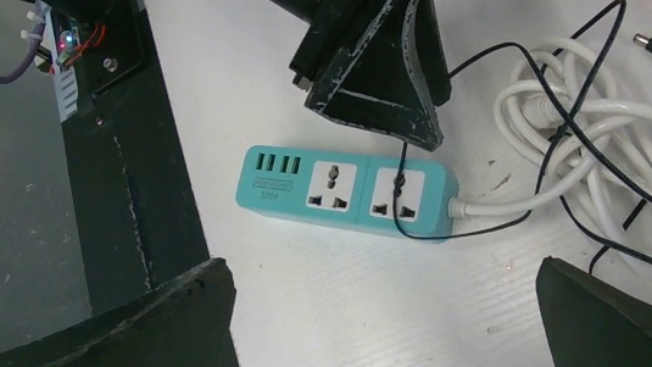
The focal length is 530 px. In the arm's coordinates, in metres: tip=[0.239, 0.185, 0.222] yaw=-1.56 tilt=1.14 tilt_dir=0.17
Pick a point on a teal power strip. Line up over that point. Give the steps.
Teal power strip: at (349, 194)
Spot straight below the gripper: (494, 306)
Gap right in the picture ~ -0.090 m
Gap up in the picture ~ 0.075 m
Picture right, in the arm's axes = (cos(yaw), sin(yaw)) = (cos(-1.56), sin(-1.56)) = (0.011, -1.000)
Picture up, in the arm's axes = (-sin(yaw), cos(yaw)) = (1.000, 0.011)
Move = gap right * picture right + gap up * picture up = -0.090 * (0.011, -1.000) + 0.075 * (1.000, 0.011) = (0.074, 0.091) m
Target = tip + move = (0.239, 0.185) + (0.074, 0.091) = (0.313, 0.276) m
Length of the move = sqrt(0.074**2 + 0.091**2) = 0.117 m
Lined up already (within 0.02 m)? 0.117 >= 0.02, so no
